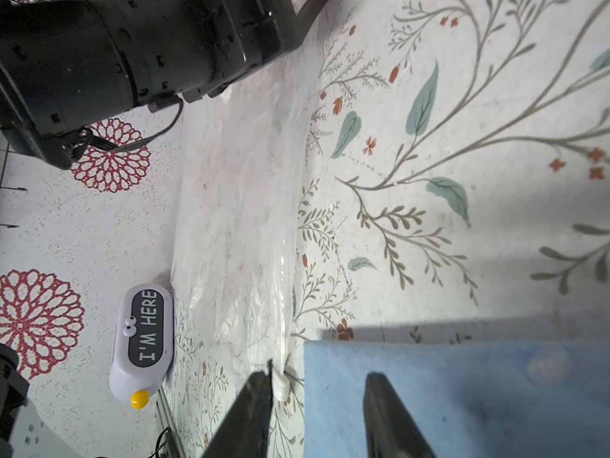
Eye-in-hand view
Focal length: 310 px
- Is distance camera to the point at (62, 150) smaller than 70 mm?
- no
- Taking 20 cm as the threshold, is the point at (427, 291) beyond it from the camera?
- no
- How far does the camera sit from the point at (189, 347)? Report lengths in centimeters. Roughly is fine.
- 54 cm
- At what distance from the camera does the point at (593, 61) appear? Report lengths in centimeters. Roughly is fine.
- 9 cm
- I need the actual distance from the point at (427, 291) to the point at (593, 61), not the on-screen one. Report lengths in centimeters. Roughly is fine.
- 10 cm
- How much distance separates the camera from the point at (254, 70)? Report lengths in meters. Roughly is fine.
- 0.20 m
